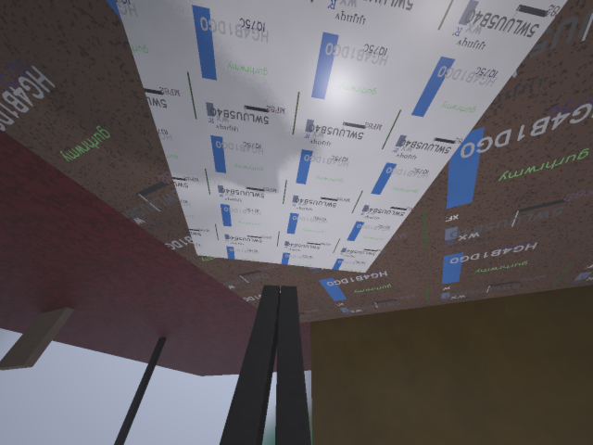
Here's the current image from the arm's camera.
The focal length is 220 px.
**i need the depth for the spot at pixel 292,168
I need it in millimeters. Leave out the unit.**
168

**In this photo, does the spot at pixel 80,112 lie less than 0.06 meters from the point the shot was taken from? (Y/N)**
N

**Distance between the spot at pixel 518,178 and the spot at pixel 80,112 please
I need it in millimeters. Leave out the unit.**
321

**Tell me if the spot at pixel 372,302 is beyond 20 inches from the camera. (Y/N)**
N

